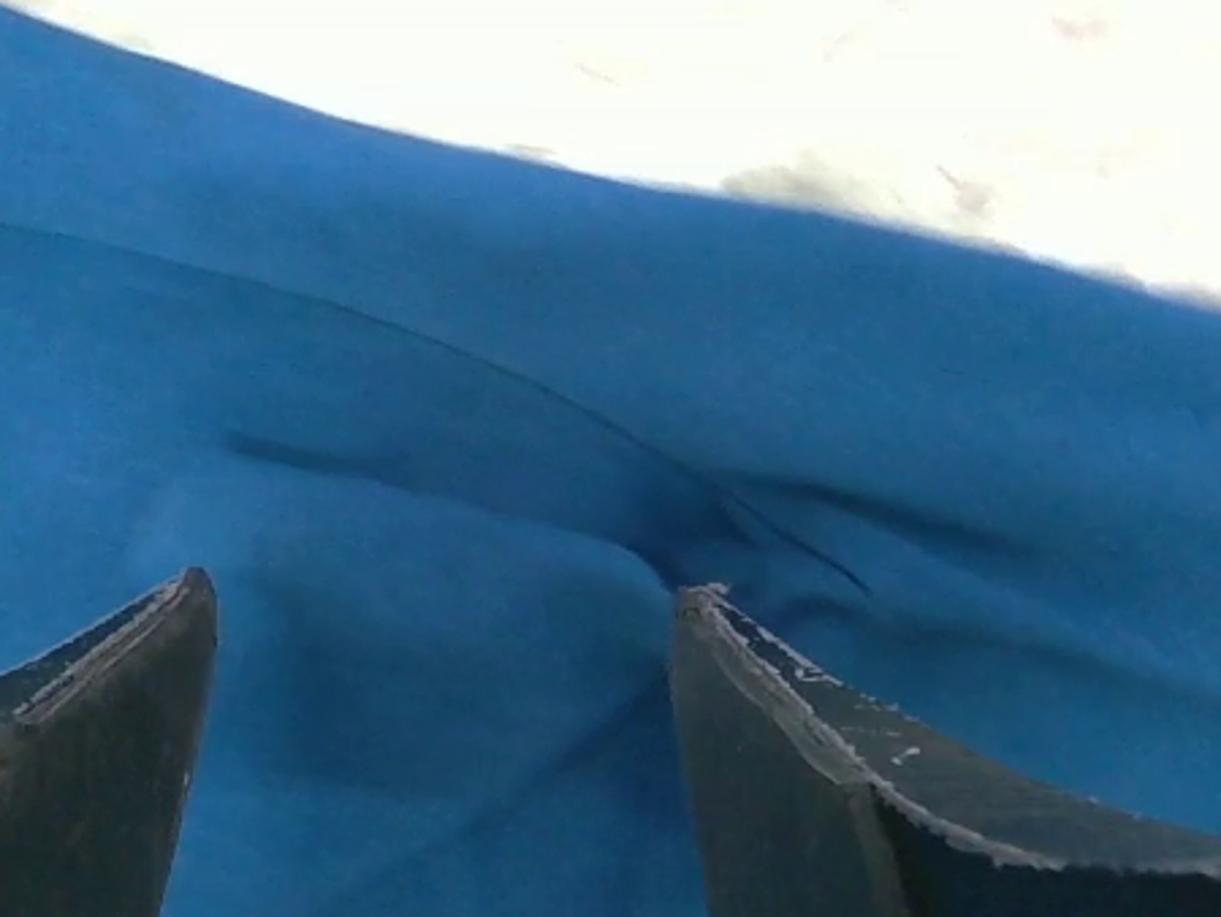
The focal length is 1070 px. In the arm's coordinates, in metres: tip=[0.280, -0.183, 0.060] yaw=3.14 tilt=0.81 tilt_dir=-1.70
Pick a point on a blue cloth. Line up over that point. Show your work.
Blue cloth: pixel (17, 318)
Where the gripper would land: (422, 564)
Error right in the image ~ -0.069 m
Error up in the image ~ 0.042 m
Image right, in the arm's axes = (cos(yaw), sin(yaw)) = (cos(3.14), sin(3.14)) = (-1.000, 0.002)
Image up, in the arm's axes = (-sin(yaw), cos(yaw)) = (-0.002, -1.000)
Move = error right * image right + error up * image up = -0.069 * (-1.000, 0.002) + 0.042 * (-0.002, -1.000) = (0.069, -0.042) m
Target = tip + move = (0.280, -0.183) + (0.069, -0.042) = (0.349, -0.225) m
Length of the move = sqrt(0.069**2 + (-0.042)**2) = 0.081 m
Lined up already (within 0.02 m)? 0.081 >= 0.02, so no
